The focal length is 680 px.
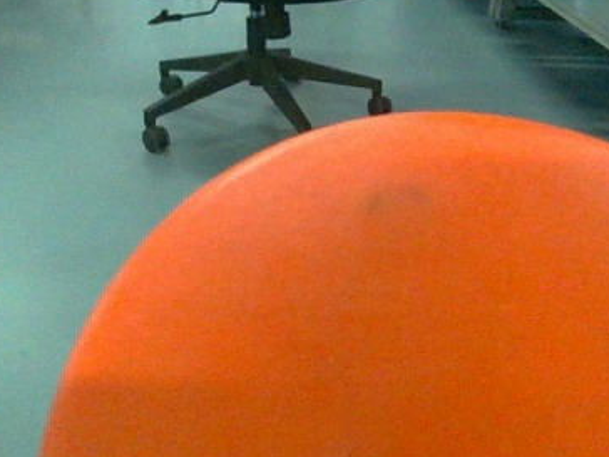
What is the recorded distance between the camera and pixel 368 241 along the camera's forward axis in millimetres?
77

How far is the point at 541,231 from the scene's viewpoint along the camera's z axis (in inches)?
3.07

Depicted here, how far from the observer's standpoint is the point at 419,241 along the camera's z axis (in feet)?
0.253

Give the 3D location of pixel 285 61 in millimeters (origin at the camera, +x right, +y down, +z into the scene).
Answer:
(-51, -427, 1719)

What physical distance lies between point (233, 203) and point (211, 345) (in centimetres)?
1.9

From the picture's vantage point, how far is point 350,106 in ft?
6.187

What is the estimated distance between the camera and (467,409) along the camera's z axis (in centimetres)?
6.7

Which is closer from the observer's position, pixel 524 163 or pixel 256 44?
pixel 524 163

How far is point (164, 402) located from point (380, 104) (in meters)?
1.767

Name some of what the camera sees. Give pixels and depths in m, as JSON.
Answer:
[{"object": "capacitor", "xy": [432, 379], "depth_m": 0.069}]

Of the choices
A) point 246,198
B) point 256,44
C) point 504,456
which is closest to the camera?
point 504,456

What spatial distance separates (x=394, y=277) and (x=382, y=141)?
0.86 inches

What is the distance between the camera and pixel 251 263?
0.078 meters

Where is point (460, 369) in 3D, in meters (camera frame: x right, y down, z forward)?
(0.016, 0.014, 0.069)

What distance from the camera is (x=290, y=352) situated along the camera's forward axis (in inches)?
2.81

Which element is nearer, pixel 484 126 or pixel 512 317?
pixel 512 317

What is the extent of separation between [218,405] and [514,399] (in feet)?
0.099

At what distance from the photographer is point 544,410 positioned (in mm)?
67
